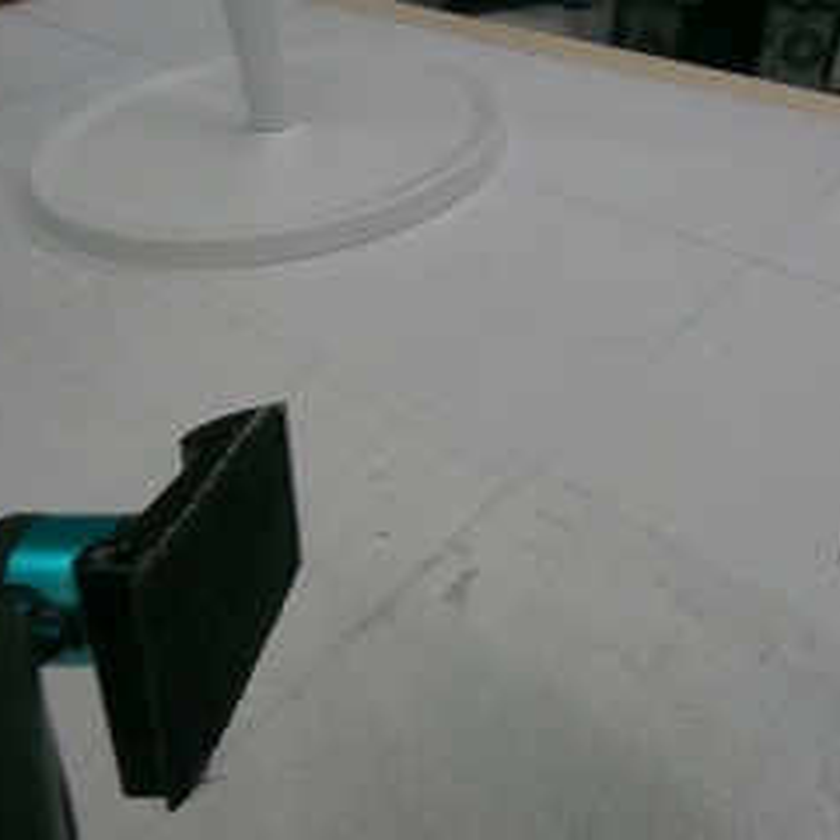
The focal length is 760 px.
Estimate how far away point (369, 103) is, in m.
0.356
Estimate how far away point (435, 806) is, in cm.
13.5
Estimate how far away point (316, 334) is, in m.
0.242
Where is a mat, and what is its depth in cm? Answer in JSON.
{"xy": [575, 666], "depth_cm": 15.4}
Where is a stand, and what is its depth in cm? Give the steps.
Location: (271, 148)
Endpoints: (47, 133), (502, 133)
Size in pixels = 502 - 47 = 455 px
True size: about 21.2 cm
Depth = focal length * true size / size in pixels = 760 * 21.2 / 455 = 35.4 cm
